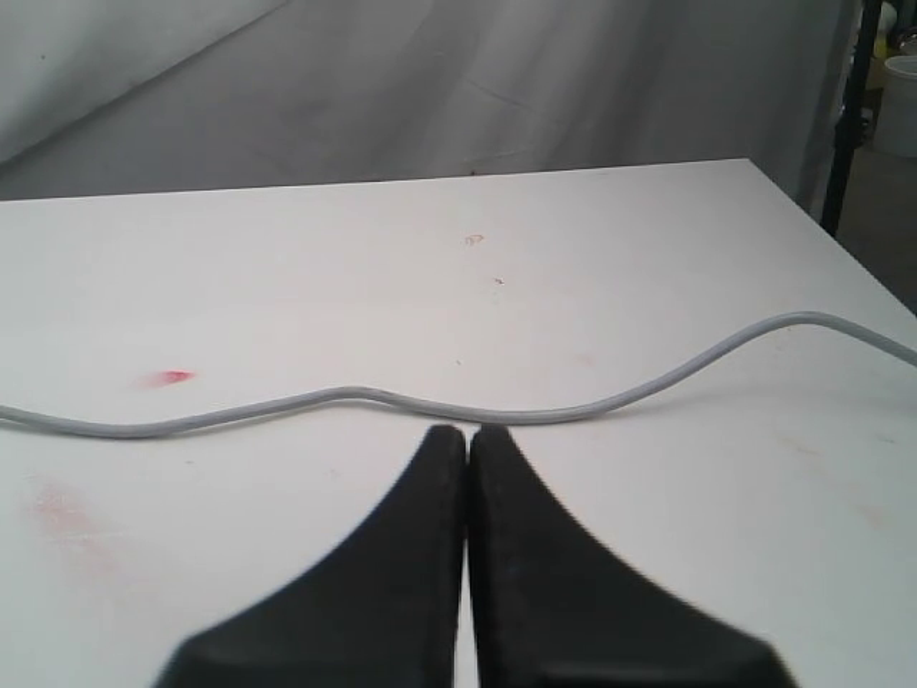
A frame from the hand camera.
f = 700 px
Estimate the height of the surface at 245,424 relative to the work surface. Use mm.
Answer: 0 millimetres
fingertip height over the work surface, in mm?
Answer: 177 millimetres
